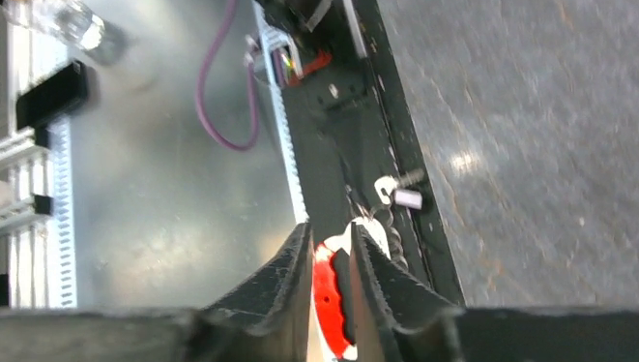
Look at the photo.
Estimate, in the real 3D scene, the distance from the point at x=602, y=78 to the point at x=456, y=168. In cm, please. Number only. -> 16
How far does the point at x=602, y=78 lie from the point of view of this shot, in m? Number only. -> 0.40
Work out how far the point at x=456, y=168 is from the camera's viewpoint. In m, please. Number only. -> 0.43
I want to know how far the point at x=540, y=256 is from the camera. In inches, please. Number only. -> 15
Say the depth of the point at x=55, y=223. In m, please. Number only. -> 0.62
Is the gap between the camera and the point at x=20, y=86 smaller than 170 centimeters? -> Yes.
